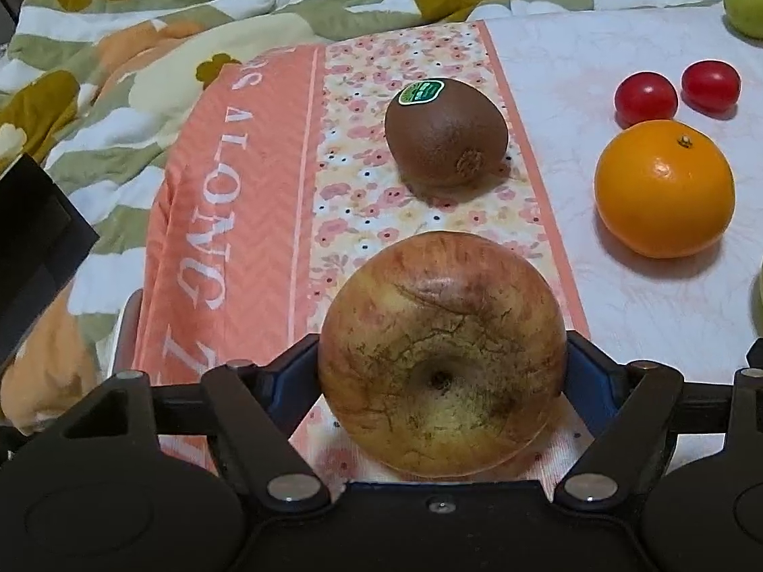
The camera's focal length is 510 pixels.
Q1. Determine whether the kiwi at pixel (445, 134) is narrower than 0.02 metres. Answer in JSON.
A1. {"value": false}

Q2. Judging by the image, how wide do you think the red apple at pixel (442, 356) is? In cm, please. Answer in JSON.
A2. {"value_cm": 6.5}

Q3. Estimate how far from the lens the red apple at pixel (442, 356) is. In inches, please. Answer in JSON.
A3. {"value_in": 4.6}

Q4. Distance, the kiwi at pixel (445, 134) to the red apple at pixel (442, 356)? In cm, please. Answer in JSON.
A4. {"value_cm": 11.7}

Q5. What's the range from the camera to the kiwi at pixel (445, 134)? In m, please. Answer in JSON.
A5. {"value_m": 0.211}

